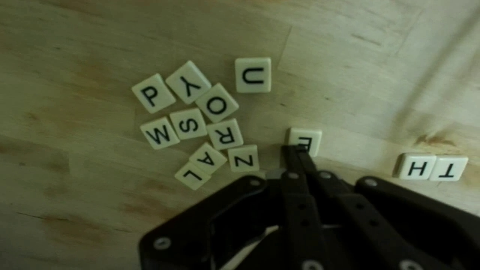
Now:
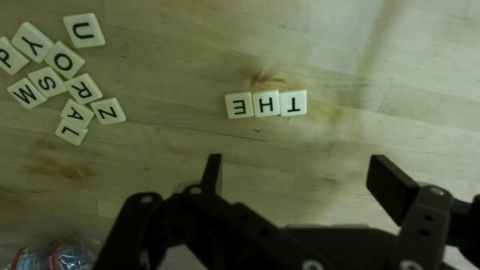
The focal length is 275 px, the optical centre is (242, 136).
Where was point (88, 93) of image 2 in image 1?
[231, 139]
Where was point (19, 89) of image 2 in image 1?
[154, 129]
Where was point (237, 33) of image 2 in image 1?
[422, 91]
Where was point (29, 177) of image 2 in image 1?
[124, 216]
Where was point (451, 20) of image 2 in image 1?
out of view
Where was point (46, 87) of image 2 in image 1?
[186, 129]
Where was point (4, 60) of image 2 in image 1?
[150, 98]
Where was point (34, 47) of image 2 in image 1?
[190, 88]
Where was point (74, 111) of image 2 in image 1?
[206, 156]
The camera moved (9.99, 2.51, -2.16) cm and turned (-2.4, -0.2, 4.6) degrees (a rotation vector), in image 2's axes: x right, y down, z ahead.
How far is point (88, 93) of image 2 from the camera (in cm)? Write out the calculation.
Match in image 1: (231, 139)
Lens distortion: small
With the camera's turn undone = (231, 139) rotated by (2.4, 0.2, -4.6) degrees = (232, 128)
Shift in x = 232 - 88 = 144 px
Pixels from centre = 232 - 242 = -10 px
Depth = (focal length * move right - pixels from centre * move ahead) / shift = (275 * 9.99 - (-10) * (-2.16)) / 144 = (2747.25 - 21.6) / 144 = 2725.65 / 144 = 18.9 cm
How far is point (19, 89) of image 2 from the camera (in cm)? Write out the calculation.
Match in image 1: (154, 129)
Lens distortion: small
With the camera's turn undone = (154, 129) rotated by (2.4, 0.2, -4.6) degrees = (154, 125)
Shift in x = 154 - 19 = 135 px
Pixels from centre = 154 - 242 = -88 px
Depth = (focal length * move right - pixels from centre * move ahead) / shift = (275 * 9.99 - (-88) * (-2.16)) / 135 = (2747.25 - 190.08) / 135 = 2557.17 / 135 = 18.9 cm
